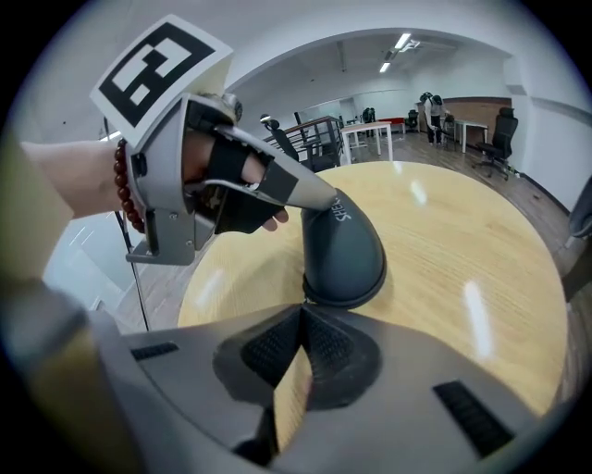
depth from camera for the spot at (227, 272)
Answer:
around 186mm
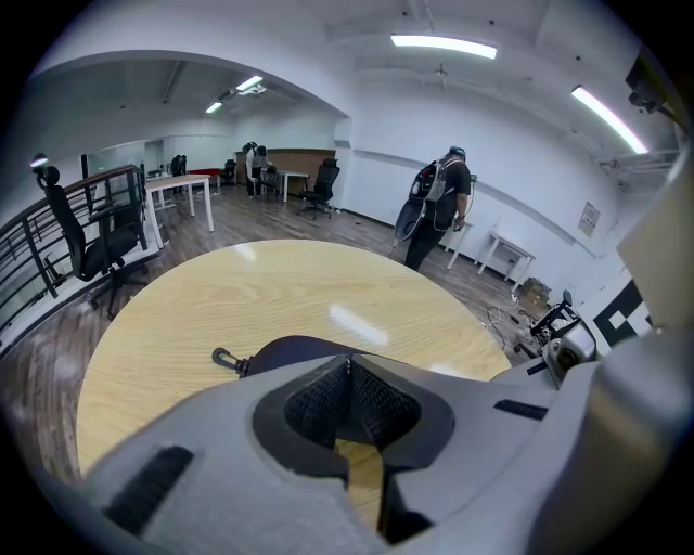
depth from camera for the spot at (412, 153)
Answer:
around 2637mm
